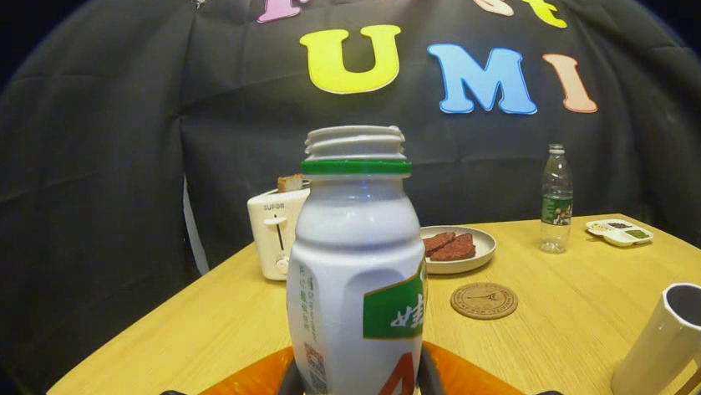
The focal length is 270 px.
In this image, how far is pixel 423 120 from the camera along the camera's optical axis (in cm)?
73.6

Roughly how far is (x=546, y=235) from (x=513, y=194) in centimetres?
34.1

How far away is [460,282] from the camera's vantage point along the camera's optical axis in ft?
1.15

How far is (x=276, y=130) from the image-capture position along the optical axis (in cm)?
78.2

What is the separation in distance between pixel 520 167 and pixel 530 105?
0.831 ft

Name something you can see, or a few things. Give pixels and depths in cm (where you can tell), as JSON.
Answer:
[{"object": "white plastic uncapped bottle", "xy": [355, 294], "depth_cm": 7.9}, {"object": "white cup", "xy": [664, 346]}, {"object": "round cork coaster", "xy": [483, 300], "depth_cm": 28.3}]

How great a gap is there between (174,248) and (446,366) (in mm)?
839

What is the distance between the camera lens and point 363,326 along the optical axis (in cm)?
7.9

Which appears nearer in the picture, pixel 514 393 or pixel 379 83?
pixel 514 393

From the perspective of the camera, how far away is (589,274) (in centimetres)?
27.9

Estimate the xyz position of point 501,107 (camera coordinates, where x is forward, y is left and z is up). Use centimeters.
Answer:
(69.5, -45.5, 33.8)

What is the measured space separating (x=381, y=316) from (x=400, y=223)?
36mm

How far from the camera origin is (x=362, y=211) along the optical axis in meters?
0.09

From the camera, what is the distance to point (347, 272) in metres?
0.08

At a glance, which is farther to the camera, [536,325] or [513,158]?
[513,158]

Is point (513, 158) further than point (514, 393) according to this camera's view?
Yes

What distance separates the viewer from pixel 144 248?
0.57 meters

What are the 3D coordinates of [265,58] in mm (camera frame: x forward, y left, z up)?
(752, 287, 540)
